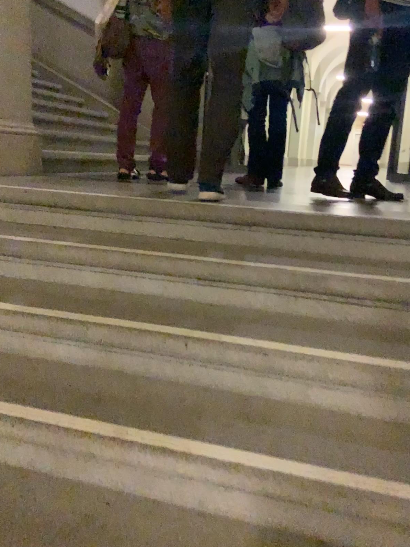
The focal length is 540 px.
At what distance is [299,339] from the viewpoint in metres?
1.56

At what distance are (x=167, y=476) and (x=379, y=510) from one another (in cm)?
48

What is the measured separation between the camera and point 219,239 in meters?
2.04

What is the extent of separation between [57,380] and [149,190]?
1.10 meters

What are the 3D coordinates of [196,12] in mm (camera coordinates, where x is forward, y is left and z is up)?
(2289, 37, 1116)

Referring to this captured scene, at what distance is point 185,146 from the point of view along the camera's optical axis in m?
2.48

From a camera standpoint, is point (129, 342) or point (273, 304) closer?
point (129, 342)

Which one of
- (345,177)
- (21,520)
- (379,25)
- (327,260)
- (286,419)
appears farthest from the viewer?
(345,177)

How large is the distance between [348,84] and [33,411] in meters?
2.26

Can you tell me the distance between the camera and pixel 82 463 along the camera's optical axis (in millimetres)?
1370

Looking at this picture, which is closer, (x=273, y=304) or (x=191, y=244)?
(x=273, y=304)

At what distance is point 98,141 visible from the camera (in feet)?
14.6

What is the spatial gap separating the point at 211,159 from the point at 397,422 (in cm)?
129

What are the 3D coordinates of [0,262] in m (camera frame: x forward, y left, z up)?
(2.00, 0.75, 0.04)

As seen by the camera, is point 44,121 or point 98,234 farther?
point 44,121

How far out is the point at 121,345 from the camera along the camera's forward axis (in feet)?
5.38

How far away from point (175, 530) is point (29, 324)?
0.82 m

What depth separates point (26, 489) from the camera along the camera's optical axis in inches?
51.8

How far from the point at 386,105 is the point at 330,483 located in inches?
90.0

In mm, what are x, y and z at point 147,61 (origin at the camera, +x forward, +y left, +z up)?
(3448, 371, 1361)

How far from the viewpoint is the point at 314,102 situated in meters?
2.84

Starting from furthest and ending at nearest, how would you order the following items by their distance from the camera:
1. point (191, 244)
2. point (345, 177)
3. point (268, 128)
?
point (268, 128)
point (345, 177)
point (191, 244)

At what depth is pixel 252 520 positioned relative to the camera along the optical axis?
48.9 inches
